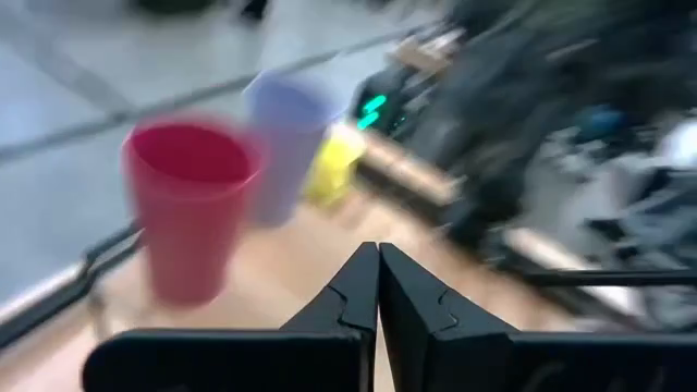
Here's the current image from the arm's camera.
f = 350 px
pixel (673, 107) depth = 0.32 m
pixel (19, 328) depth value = 0.34 m
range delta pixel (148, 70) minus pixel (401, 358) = 2.33 m
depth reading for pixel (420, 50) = 1.69 m
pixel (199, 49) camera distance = 2.90 m
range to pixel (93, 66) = 2.23 m
